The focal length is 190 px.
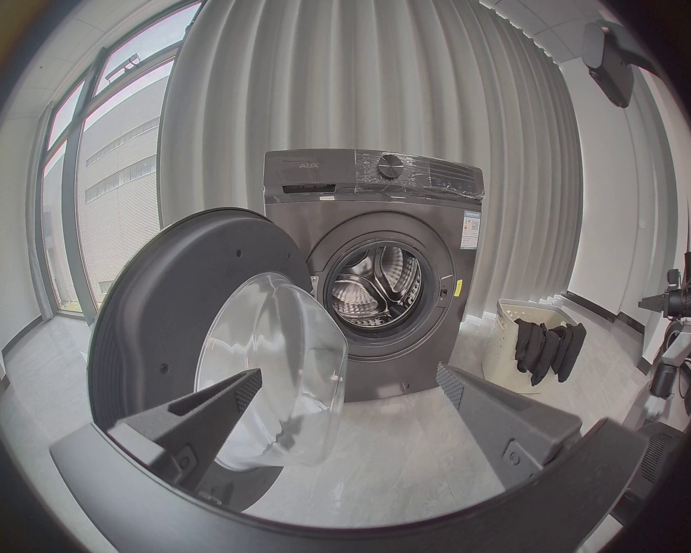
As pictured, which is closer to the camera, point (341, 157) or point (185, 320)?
point (185, 320)

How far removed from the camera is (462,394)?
0.070 metres

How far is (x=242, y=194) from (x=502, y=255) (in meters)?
1.601

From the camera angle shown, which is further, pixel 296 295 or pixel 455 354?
pixel 455 354

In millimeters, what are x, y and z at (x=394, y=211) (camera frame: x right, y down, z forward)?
(121, -159, 433)

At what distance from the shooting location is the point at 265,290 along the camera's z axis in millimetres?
236

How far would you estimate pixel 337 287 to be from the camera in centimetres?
78.6

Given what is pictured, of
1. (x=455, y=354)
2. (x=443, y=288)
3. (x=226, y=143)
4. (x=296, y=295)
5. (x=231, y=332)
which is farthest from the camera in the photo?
(x=455, y=354)

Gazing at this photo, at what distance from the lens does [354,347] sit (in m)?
0.563

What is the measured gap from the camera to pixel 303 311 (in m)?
0.321

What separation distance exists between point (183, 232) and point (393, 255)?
73.3cm

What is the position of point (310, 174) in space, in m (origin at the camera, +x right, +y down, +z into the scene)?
(-0.078, -0.227, 0.382)

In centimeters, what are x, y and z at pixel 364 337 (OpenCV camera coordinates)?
(6.1, 19.1, 56.9)

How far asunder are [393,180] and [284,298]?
351 mm

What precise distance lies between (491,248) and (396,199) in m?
1.005

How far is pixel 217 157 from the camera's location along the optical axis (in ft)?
2.088

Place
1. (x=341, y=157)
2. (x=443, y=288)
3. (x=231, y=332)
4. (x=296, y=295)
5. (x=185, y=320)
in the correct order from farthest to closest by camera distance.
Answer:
(x=443, y=288), (x=341, y=157), (x=296, y=295), (x=231, y=332), (x=185, y=320)

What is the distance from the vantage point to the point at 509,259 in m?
1.055

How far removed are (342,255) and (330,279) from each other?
6.9 cm

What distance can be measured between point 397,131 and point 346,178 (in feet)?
2.185

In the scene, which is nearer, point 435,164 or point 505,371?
point 435,164

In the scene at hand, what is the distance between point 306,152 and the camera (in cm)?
37.2

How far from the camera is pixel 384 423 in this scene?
1.845 feet
